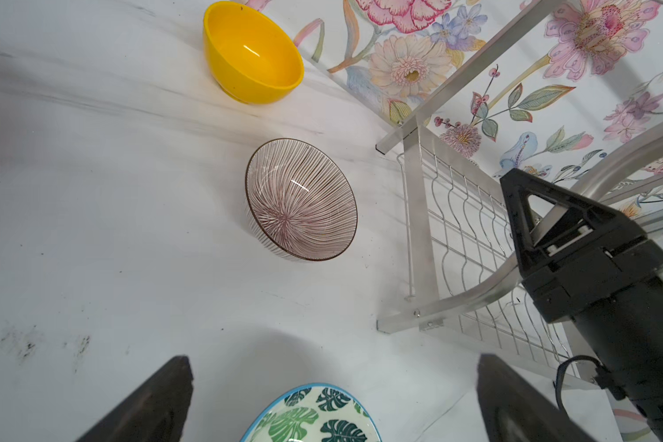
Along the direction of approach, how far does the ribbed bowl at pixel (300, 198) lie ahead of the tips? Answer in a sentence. The approach depth from the fingertips to the ribbed bowl at pixel (300, 198) is about 22 cm.
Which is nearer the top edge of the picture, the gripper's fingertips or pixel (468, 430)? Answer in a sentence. The gripper's fingertips are nearer the top of the picture than pixel (468, 430).
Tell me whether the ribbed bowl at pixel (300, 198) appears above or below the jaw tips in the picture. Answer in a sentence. The ribbed bowl at pixel (300, 198) appears above the jaw tips in the picture.
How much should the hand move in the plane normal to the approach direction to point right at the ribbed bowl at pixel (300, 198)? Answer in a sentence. The alignment correction needed for the ribbed bowl at pixel (300, 198) in the gripper's own frame is 3 cm left and 5 cm down.
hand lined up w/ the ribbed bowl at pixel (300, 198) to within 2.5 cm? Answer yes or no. no
